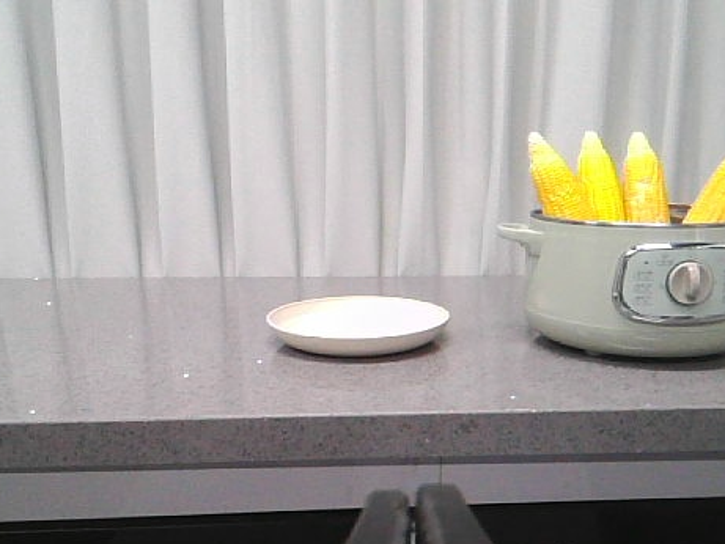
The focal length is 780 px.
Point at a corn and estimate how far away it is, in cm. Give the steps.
Position in the image: (640, 176)
Edges: (621, 180), (663, 176)
Apparent size = sqrt((663 - 621)^2 + (180 - 176)^2) = 42 px
Physical size ≈ 4.5 cm
Depth = focal length * physical size / apparent size = 780 * 4.5 / 42 = 83.6 cm
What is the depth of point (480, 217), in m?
1.21
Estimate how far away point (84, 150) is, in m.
1.16
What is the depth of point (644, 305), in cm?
70.5
